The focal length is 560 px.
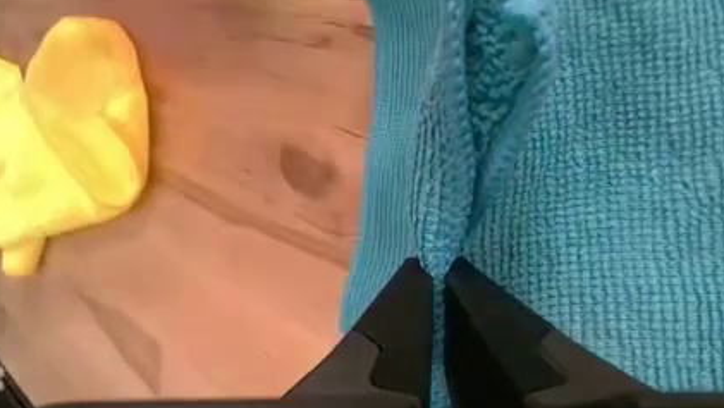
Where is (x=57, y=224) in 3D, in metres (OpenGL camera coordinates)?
(-0.187, -0.012, -0.351)

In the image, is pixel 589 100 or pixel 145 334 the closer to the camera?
pixel 589 100

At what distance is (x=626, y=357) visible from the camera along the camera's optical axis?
0.399 feet

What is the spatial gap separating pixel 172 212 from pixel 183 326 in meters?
0.06

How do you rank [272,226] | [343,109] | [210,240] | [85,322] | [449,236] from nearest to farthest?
[449,236], [343,109], [272,226], [210,240], [85,322]

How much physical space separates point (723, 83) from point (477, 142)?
0.06m

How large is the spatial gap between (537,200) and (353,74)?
0.302ft

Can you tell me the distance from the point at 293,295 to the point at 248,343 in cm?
4.0

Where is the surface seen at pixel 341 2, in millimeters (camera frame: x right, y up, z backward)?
(-7, 72, -199)

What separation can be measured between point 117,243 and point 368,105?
0.671ft

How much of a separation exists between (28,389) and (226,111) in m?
0.34

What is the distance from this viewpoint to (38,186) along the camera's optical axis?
0.36 meters

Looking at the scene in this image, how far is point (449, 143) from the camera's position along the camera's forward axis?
11.7 cm

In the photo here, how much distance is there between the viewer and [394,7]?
0.16 meters

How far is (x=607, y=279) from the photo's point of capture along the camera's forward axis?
124mm

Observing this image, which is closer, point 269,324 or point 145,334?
point 269,324

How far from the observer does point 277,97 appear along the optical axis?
0.23m

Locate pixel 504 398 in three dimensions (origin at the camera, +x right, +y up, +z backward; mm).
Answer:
(17, -23, -65)

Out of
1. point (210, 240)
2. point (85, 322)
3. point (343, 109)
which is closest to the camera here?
point (343, 109)

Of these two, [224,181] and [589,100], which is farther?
[224,181]

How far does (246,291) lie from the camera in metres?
0.25

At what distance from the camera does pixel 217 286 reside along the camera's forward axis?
0.862 feet

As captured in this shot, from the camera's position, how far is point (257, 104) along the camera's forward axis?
234 millimetres
